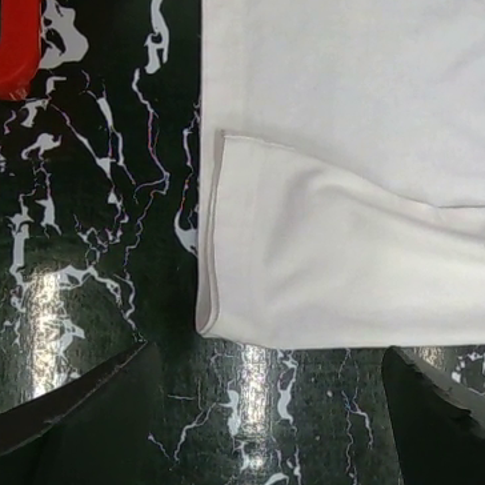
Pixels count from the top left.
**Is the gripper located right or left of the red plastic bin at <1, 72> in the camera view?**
right

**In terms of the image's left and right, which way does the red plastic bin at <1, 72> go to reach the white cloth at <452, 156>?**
right

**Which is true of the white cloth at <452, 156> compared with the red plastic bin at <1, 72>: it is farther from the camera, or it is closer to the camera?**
farther

